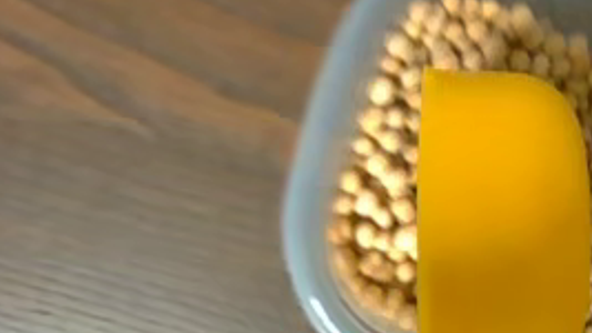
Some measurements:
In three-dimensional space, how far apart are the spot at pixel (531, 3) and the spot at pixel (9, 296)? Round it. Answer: about 18 cm
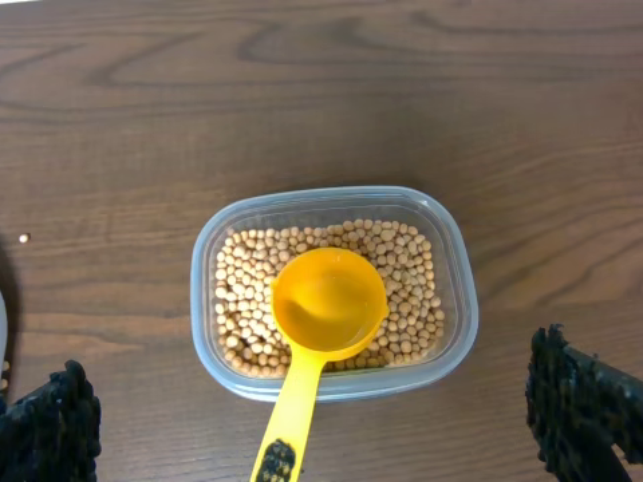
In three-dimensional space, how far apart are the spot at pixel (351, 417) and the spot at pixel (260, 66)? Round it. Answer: about 30 cm
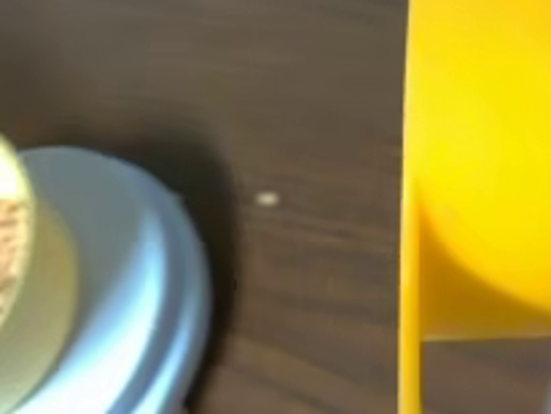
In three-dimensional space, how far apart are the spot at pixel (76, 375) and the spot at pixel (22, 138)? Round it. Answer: about 17 cm
